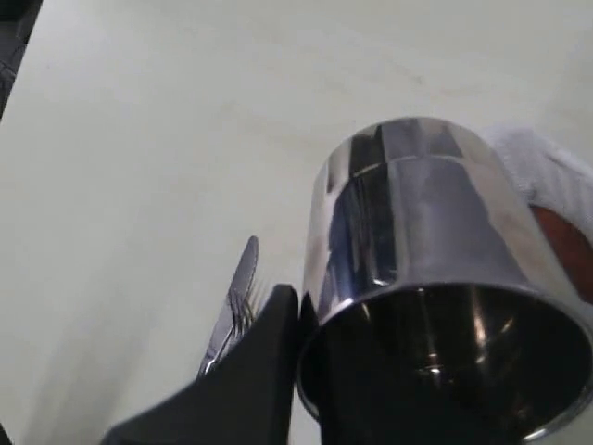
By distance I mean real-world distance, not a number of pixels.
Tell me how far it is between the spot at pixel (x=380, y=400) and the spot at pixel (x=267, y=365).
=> 2.0 centimeters
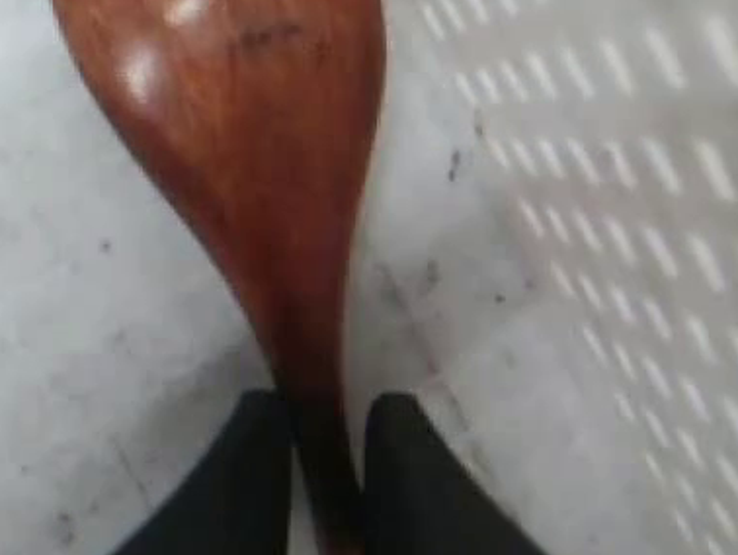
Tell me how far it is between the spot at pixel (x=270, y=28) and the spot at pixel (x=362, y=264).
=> 3.2 centimeters
